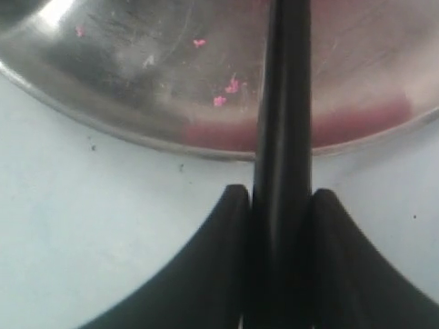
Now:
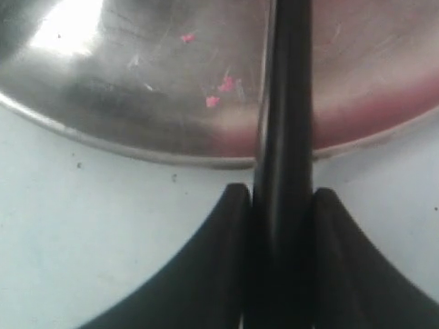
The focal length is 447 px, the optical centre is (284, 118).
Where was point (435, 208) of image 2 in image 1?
[414, 216]
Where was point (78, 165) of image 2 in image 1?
[93, 148]
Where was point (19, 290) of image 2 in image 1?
[25, 260]
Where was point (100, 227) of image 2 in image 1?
[109, 208]
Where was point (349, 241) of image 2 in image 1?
on the gripper
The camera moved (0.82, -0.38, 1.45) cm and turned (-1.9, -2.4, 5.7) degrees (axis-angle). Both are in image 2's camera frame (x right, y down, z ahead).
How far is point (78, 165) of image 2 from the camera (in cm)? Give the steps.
Match in image 1: (93, 148)
Lens distortion: small
Corrected for the turn = (93, 148) rotated by (1.9, 2.4, -5.7) degrees = (118, 150)
Shift in x = 118 - 78 = 40 px
Pixels from centre = 118 - 284 = -166 px
Depth = (focal length * move right - pixels from centre * move ahead) / shift = (447 * 0.82 - (-166) * 1.45) / 40 = (366.54 - (-240.7)) / 40 = 607.24 / 40 = 15.2 cm
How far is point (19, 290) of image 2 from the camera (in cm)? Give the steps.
Match in image 1: (25, 260)
Lens distortion: small
Corrected for the turn = (25, 260) rotated by (1.9, 2.4, -5.7) degrees = (66, 264)
Shift in x = 66 - 19 = 47 px
Pixels from centre = 66 - 284 = -218 px
Depth = (focal length * move right - pixels from centre * move ahead) / shift = (447 * 0.82 - (-218) * 1.45) / 47 = (366.54 - (-316.1)) / 47 = 682.64 / 47 = 14.5 cm
